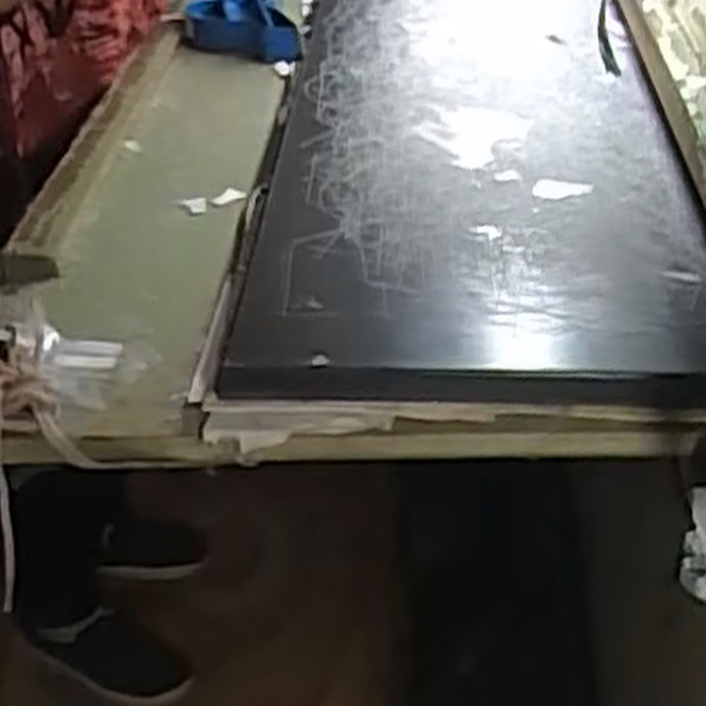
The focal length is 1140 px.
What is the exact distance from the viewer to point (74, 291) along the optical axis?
28.83 inches

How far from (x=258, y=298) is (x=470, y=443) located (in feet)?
0.51

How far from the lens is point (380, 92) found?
954 millimetres

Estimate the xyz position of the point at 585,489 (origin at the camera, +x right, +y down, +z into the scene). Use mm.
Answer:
(324, 190, 1566)

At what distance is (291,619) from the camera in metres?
1.66

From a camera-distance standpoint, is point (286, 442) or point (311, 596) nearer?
point (286, 442)

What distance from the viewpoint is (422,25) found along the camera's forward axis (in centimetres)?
113.2

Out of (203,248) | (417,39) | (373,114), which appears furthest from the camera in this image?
(417,39)

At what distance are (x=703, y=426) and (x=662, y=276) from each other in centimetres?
12.0

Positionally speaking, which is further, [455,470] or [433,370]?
[455,470]

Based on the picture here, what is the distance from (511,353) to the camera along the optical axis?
60.3 centimetres

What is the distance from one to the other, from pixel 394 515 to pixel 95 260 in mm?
956

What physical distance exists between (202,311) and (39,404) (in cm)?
12.8

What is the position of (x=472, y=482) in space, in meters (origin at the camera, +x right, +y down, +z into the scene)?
(0.169, 0.183, 1.601)

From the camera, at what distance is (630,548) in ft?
5.17

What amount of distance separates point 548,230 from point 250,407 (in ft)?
0.80

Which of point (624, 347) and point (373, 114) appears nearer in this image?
point (624, 347)

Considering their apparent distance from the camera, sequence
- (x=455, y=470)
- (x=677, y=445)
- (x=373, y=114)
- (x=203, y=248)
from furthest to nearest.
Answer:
(x=455, y=470)
(x=373, y=114)
(x=203, y=248)
(x=677, y=445)

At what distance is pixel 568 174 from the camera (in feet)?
2.60

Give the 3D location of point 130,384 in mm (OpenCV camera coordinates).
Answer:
(-122, 17, 639)

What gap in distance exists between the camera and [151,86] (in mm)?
1007

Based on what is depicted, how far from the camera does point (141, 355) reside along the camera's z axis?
0.66 metres

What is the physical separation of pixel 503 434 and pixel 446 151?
315mm
